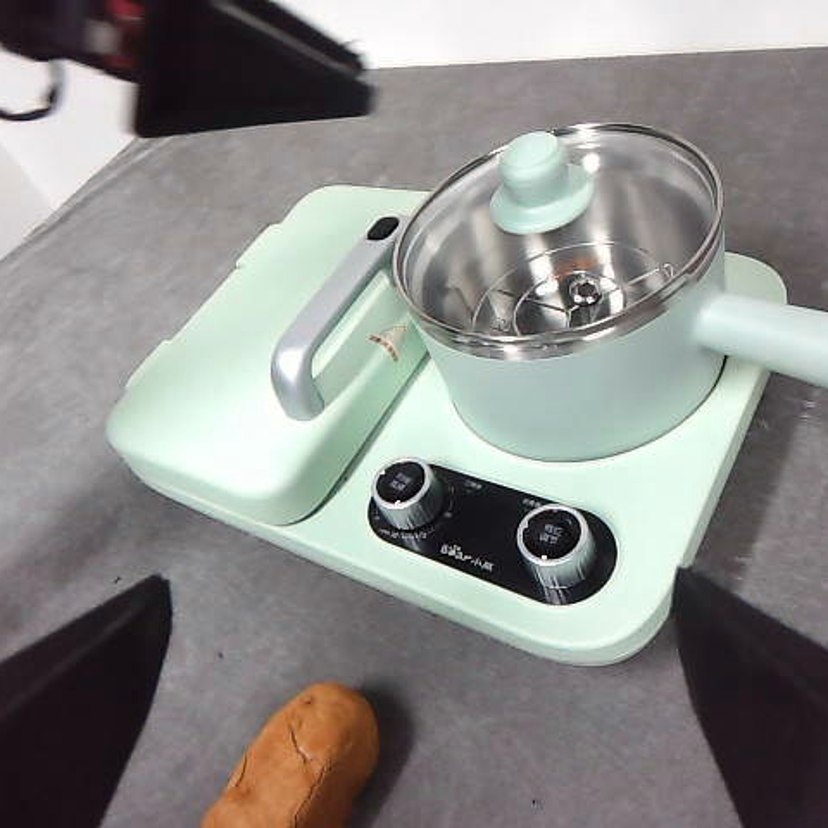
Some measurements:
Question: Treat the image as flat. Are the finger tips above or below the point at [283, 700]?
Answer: Above

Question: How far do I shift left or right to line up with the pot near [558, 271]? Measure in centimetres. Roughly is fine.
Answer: 6 centimetres to the right

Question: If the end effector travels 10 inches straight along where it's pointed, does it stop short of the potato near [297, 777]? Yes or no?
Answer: No

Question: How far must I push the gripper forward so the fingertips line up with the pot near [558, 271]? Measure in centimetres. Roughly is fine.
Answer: 26 centimetres

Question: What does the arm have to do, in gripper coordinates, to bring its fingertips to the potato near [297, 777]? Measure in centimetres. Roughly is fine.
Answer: 5 centimetres to the left, 20 centimetres down, 16 centimetres forward

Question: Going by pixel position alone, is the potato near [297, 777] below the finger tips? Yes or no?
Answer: Yes

